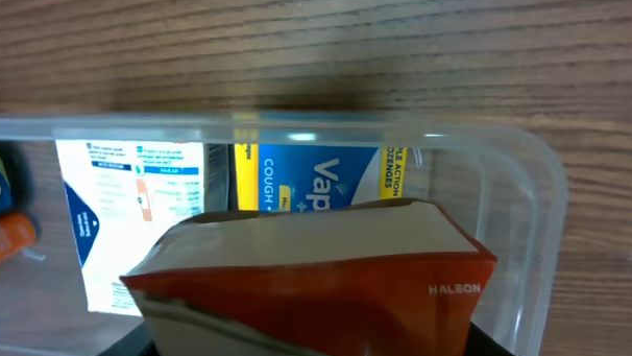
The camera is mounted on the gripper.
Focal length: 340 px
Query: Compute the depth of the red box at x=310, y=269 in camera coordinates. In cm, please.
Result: 5.8
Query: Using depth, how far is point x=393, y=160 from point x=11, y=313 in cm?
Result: 32.4
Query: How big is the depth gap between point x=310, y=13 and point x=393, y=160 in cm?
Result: 2.6
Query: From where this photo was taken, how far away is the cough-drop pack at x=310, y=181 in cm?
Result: 14.8
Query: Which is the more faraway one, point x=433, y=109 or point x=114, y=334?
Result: point x=114, y=334
